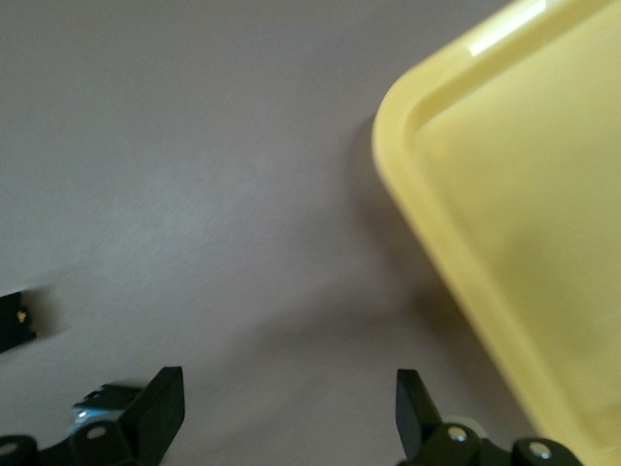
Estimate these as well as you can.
[request] how about the spot at (32, 146), is it farther than 7 in from the camera
Return JSON.
[reply] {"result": true}
[request] Give the depth of the yellow tray near (526, 214) relative to the camera. I need it in inches. Return JSON.
[reply] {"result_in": 9}
[request] distance from camera to the spot at (302, 139) (inches)? Return JSON.
[reply] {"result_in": 9}
